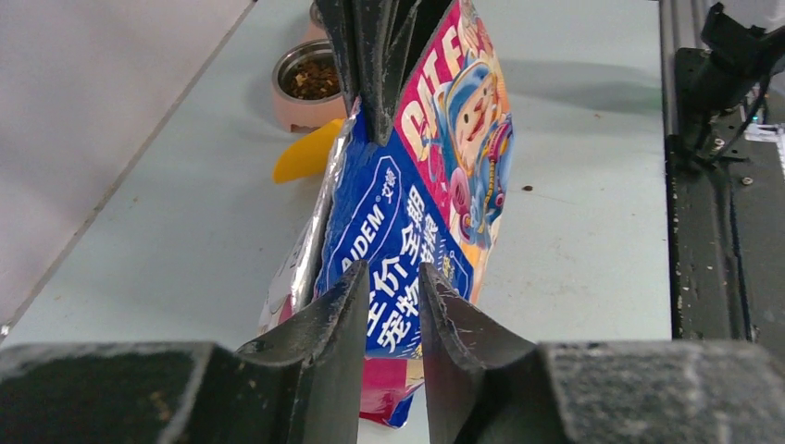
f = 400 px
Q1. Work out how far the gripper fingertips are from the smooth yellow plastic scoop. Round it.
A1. 37 centimetres.

